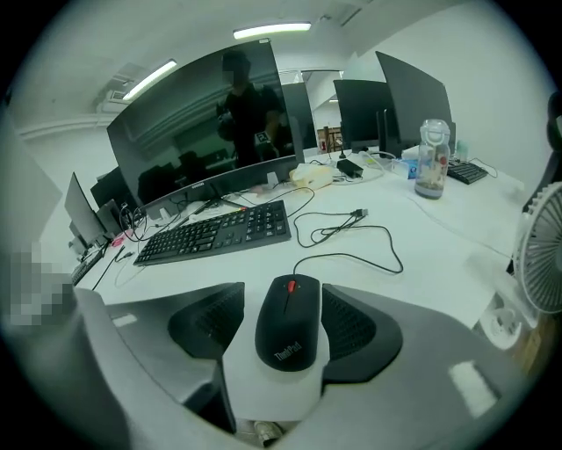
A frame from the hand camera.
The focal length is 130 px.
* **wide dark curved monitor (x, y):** x=202, y=123
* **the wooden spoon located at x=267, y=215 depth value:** Wooden spoon not visible.
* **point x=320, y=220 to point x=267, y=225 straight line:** 4 in.
